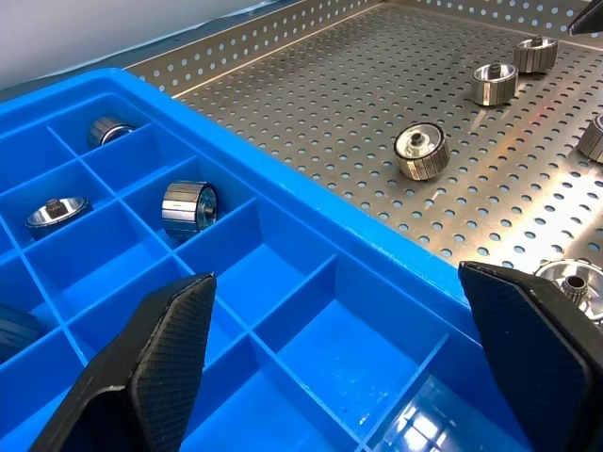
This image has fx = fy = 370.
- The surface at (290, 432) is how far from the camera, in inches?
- ~6.1in
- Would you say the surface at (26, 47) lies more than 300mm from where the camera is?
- yes
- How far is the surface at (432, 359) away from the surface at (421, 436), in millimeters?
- ~40mm
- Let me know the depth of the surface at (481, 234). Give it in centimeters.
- ~24.6cm
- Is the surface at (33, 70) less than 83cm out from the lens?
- yes
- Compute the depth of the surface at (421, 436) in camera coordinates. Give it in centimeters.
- ~15.0cm
